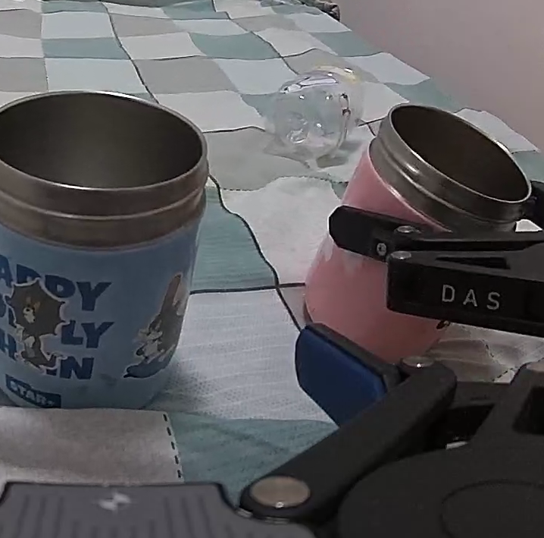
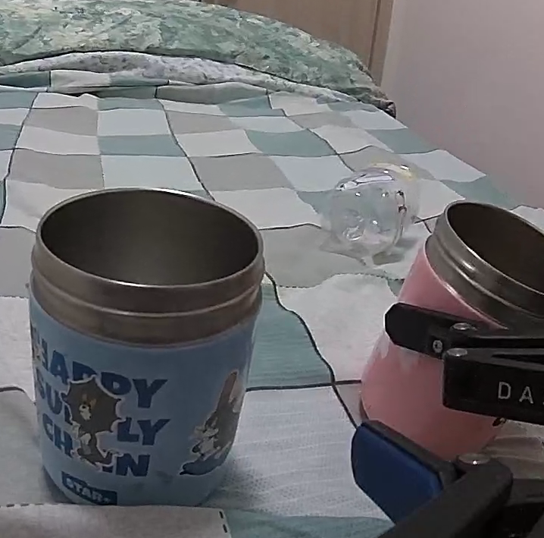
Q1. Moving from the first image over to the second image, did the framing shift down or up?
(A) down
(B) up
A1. (B)

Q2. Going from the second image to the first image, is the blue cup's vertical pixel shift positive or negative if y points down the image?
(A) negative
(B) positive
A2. (A)

